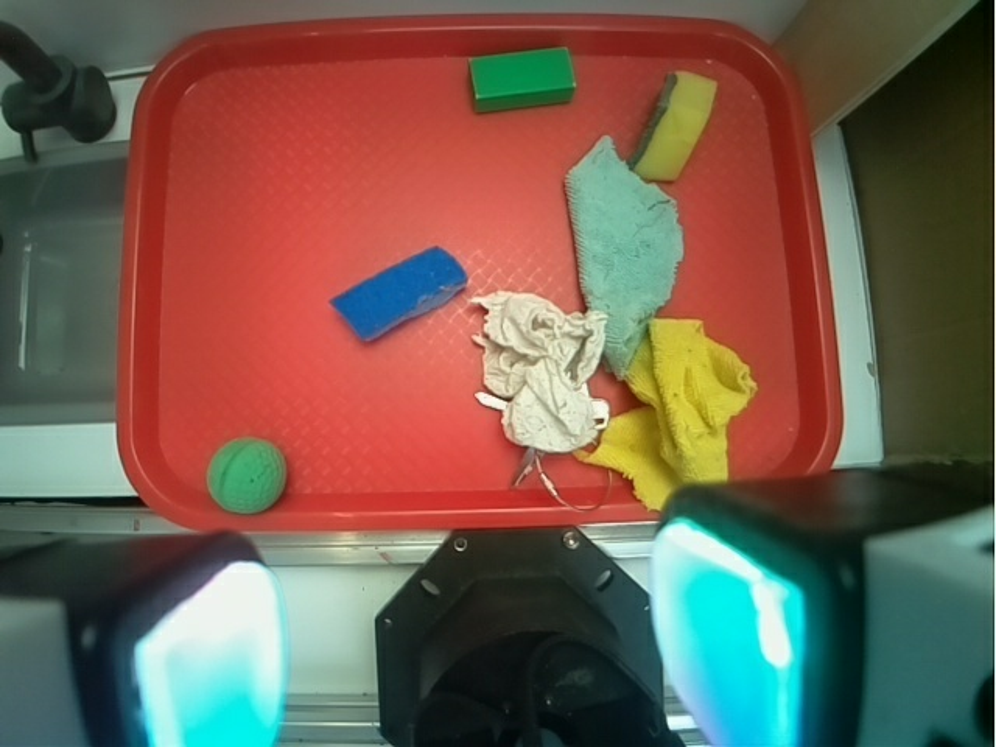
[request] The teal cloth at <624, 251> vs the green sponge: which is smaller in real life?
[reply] the green sponge
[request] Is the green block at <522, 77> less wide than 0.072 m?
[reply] yes
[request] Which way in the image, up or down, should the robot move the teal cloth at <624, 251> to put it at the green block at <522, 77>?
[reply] up
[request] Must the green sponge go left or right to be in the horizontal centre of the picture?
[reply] left
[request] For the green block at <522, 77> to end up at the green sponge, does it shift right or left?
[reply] right
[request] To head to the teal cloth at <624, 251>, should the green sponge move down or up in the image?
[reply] down
